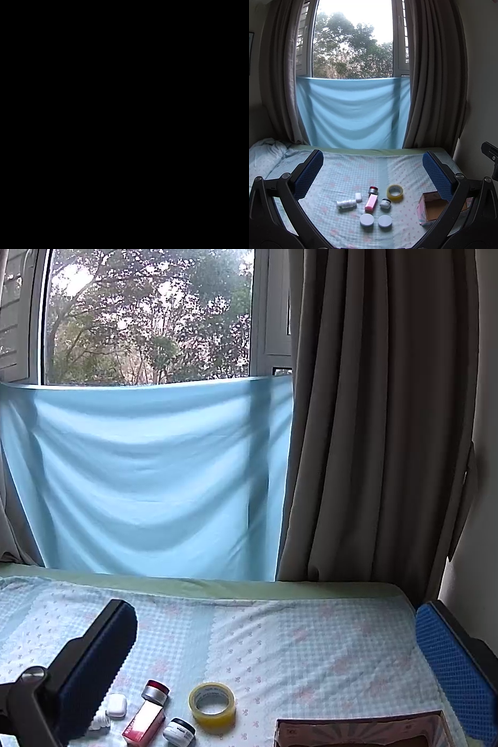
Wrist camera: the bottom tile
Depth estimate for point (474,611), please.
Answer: Roughly 75.6 centimetres from the viewpoint.
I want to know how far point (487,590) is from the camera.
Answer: I'd say 70.9 centimetres.
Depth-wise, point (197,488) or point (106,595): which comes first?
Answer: point (106,595)
